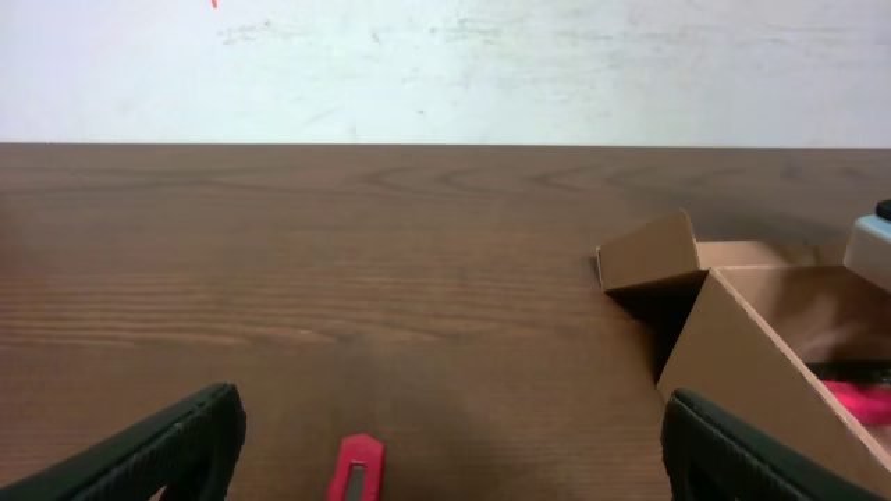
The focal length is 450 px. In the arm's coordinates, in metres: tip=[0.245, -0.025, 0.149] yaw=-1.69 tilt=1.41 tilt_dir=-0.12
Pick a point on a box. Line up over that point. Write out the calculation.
Box: at (787, 312)
Spot straight below the gripper: below the image
Offset right in the image: about 0.207 m
Offset up in the image: about 0.144 m
Image right, in the arm's axes = (cos(yaw), sin(yaw)) = (cos(-1.69), sin(-1.69)) = (-0.119, -0.993)
Image up, in the arm's axes = (-sin(yaw), cos(yaw)) = (0.993, -0.119)
Move = offset right * image right + offset up * image up = 0.207 * (-0.119, -0.993) + 0.144 * (0.993, -0.119) = (0.118, -0.223) m
Target = tip + move = (0.245, -0.025) + (0.118, -0.223) = (0.363, -0.248) m
Length of the move = sqrt(0.118^2 + (-0.223)^2) = 0.252 m
Already lined up (within 0.02 m)? 0.252 >= 0.02, so no
